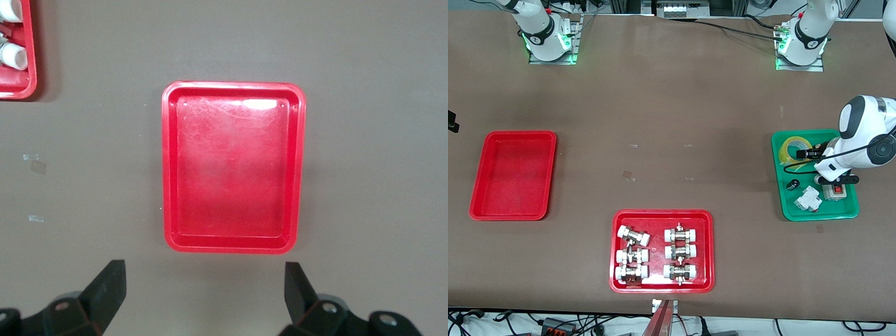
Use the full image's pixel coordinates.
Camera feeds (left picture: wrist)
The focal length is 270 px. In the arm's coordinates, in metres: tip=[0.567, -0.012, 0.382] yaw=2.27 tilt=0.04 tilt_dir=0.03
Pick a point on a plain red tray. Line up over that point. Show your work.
Plain red tray: pixel (234, 166)
Where the gripper would land: (222, 171)
Offset right in the image ≈ 0.023 m
Offset up in the image ≈ 0.008 m
Image right, in the arm's axes = (cos(yaw), sin(yaw)) = (cos(2.27), sin(2.27)) = (-0.644, 0.765)
Image up, in the arm's axes = (-sin(yaw), cos(yaw)) = (-0.765, -0.644)
Move = offset right × image right + offset up × image up = 0.023 × (-0.644, 0.765) + 0.008 × (-0.765, -0.644) = (-0.021, 0.012) m
Target = tip + move = (0.567, -0.012) + (-0.021, 0.012) = (0.546, 0.000) m
Distance to move = √((-0.021)² + 0.012²) = 0.024 m
Already lined up (within 0.02 m)? 0.024 ≥ 0.02, so no
